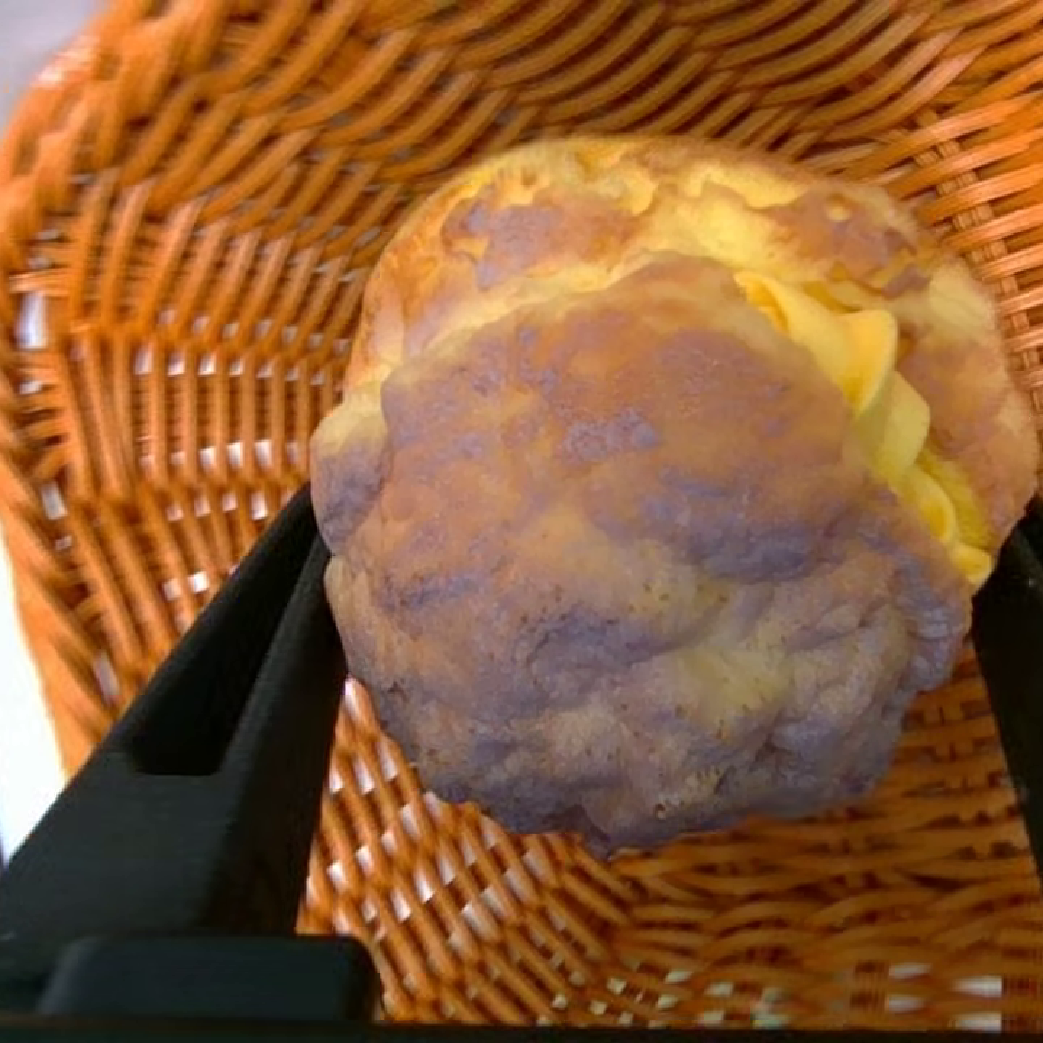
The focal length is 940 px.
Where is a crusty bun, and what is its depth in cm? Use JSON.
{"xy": [677, 436], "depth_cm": 7.1}
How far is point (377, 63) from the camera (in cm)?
14.3
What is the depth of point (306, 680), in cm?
9.0
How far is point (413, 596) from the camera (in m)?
0.080
